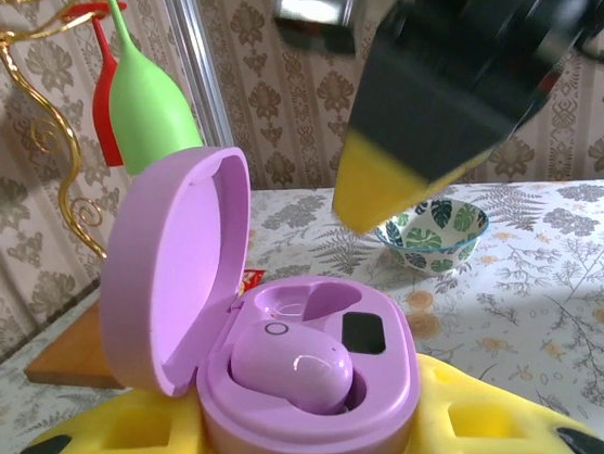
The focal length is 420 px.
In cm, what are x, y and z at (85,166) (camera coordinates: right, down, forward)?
(-31.1, -8.6, 60.4)

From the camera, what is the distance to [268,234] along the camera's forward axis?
0.650m

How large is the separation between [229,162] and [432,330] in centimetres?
35.2

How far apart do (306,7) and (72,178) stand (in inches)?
13.21

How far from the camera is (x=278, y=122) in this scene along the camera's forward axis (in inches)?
31.99

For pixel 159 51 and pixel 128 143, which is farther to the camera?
pixel 159 51

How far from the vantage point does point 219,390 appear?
0.218 feet

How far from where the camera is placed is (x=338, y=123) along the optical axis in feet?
2.514

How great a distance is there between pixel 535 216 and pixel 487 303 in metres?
0.197

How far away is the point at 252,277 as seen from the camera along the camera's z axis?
517 millimetres

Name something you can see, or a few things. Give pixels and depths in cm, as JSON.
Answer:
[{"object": "lilac charging case", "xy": [306, 446], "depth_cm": 5.9}, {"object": "leaf-patterned bowl", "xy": [431, 229], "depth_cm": 51.8}, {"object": "lid", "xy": [176, 262], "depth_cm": 8.2}]

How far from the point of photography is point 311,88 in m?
0.755

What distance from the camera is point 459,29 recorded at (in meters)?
0.149

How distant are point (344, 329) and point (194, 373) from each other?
0.098 ft

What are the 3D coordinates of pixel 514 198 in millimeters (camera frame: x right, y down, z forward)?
(304, -41, 601)

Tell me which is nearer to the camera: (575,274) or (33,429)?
(33,429)

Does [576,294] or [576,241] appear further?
[576,241]

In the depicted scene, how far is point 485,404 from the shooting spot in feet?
0.223
